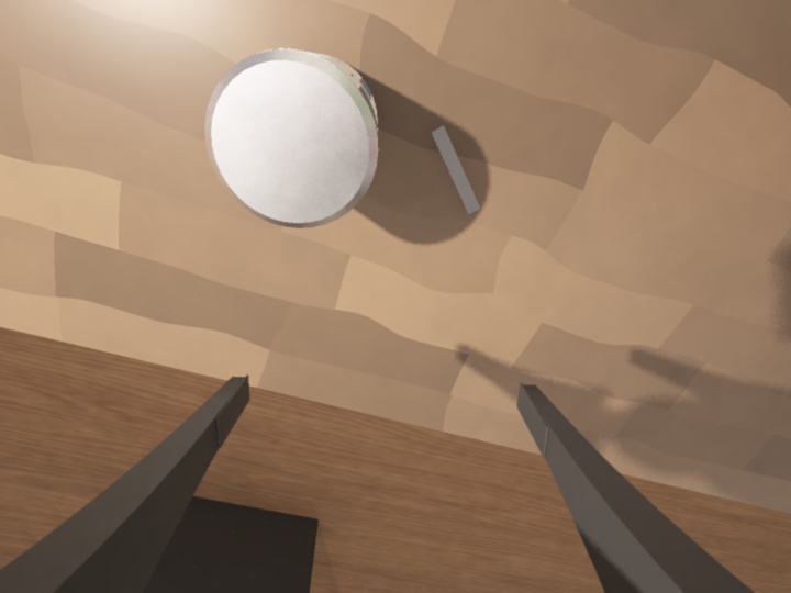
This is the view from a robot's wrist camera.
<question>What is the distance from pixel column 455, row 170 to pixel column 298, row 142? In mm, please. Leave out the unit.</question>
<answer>142</answer>
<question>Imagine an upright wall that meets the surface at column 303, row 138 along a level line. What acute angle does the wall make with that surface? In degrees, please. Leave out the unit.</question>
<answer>90</answer>
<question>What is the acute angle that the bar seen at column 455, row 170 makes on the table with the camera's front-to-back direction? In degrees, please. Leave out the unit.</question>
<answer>23</answer>
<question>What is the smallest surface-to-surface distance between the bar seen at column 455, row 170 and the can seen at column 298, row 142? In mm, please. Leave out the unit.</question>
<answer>36</answer>
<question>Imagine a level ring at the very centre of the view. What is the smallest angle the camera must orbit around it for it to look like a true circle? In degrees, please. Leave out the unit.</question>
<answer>29</answer>
